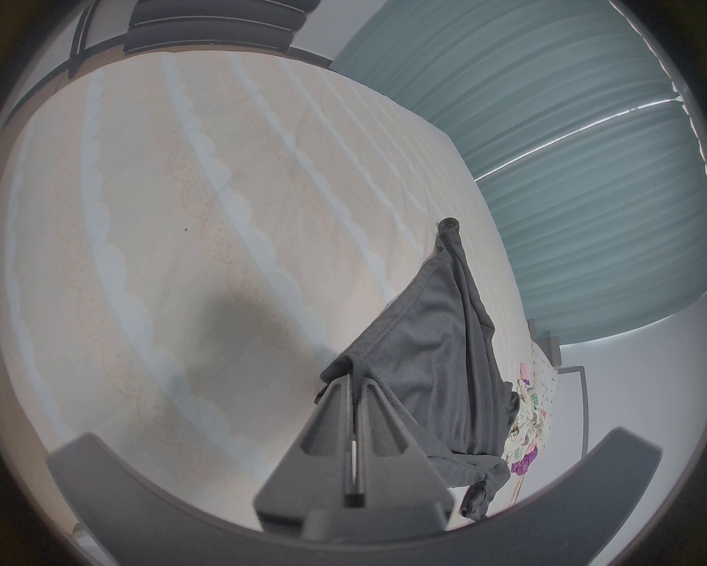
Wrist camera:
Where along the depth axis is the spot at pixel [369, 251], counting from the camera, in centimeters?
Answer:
Close to 16.5 centimeters.
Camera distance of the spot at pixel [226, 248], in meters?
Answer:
0.093 meters from the camera.
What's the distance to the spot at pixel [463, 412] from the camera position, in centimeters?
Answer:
Roughly 20.7 centimeters.
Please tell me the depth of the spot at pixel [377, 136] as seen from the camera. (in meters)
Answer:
0.257 meters or so.
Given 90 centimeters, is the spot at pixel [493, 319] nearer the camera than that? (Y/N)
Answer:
Y
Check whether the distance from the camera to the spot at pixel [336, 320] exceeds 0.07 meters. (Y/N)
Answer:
Y
